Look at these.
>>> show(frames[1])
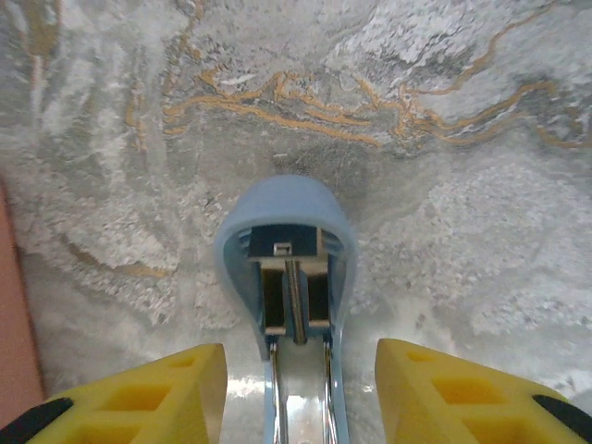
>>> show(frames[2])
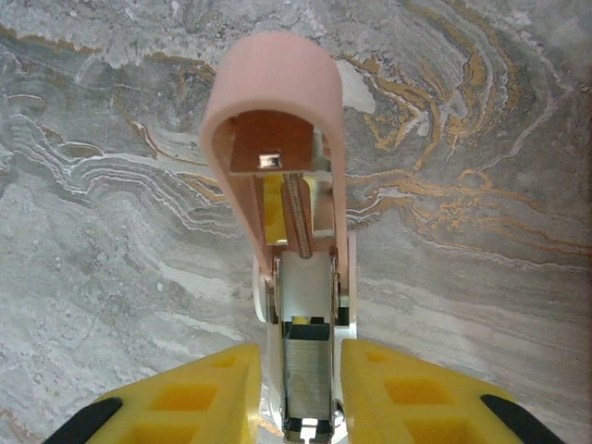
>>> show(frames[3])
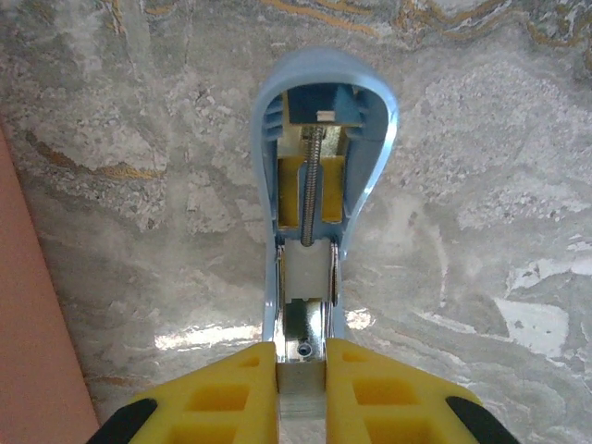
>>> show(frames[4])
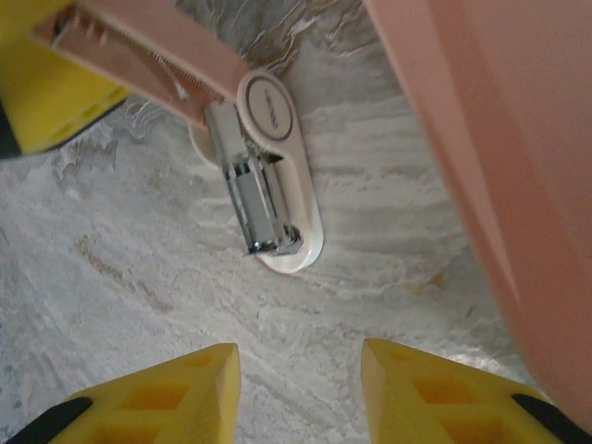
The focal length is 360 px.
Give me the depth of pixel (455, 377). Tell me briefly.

Its depth is about 7.1 cm.

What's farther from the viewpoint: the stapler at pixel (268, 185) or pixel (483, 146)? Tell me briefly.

It's the stapler at pixel (268, 185).

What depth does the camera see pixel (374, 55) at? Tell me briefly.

Looks like 10.4 cm.

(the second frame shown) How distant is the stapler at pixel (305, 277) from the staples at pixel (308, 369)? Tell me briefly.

My estimate is 2.6 cm.

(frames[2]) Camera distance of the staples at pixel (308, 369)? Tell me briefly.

Around 10.0 cm.

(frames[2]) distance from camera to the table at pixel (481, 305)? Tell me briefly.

Close to 11.0 cm.

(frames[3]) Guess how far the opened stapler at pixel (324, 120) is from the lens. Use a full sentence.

The camera is 7.0 cm from the opened stapler at pixel (324, 120).

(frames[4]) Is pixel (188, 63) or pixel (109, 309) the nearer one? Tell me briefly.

Pixel (188, 63) is nearer the lens.

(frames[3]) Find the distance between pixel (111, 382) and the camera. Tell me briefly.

Depth: 12.4 cm.

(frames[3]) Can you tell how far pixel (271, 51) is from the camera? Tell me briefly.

10.5 cm.

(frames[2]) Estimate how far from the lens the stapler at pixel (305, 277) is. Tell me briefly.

Maybe 9.6 cm.

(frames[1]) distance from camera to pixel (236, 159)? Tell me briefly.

I'd estimate 11.3 cm.

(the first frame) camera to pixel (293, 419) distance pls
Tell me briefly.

Pixel (293, 419) sits about 11.8 cm away.

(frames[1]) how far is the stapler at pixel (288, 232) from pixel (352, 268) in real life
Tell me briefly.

My estimate is 1.5 cm.

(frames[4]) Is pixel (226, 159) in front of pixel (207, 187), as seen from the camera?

yes

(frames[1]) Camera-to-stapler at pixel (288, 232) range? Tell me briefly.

About 7.4 cm from the camera.

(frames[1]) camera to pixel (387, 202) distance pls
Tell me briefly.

About 11.2 cm from the camera.

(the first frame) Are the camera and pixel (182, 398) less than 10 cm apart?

yes

